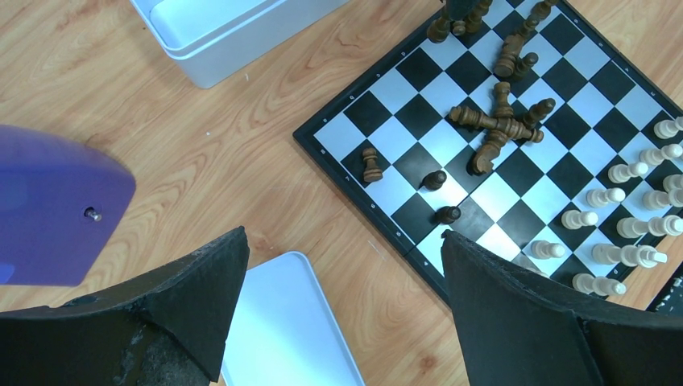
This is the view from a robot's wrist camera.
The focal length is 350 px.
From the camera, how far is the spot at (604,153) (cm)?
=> 30.7 cm
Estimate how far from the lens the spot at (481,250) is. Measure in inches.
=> 4.6 in
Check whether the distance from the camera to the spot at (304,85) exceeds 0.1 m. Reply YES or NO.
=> YES
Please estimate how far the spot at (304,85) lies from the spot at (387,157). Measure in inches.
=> 4.1 in
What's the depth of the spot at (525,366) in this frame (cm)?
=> 8.2 cm
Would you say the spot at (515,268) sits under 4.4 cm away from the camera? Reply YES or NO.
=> NO
